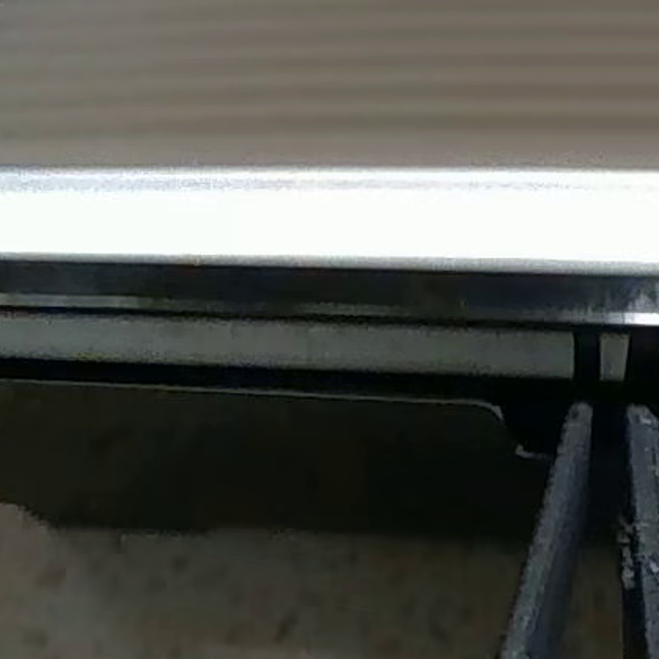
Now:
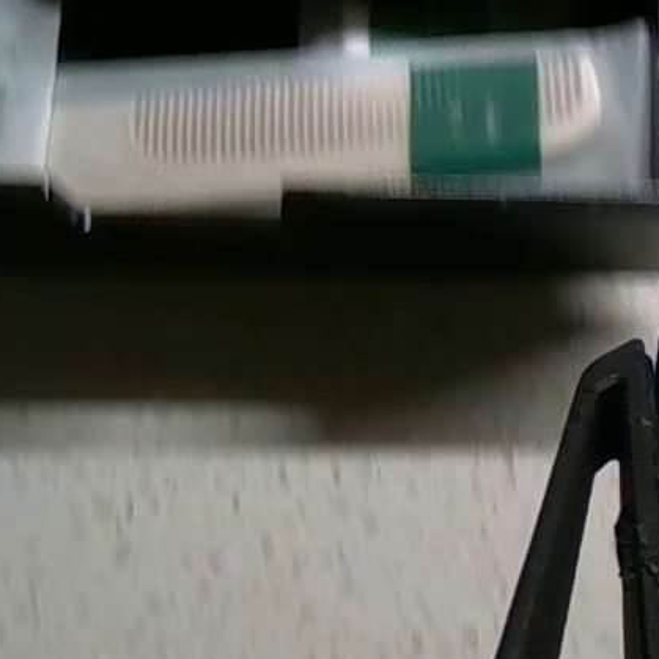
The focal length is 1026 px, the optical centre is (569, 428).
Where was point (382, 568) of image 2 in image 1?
out of view
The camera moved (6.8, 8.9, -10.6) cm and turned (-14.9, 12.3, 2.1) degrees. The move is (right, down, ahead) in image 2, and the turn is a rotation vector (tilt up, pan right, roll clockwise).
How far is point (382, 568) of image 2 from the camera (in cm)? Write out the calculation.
Match in image 1: out of view, so can't triangulate
Depth by eye ≈ 23.9 cm
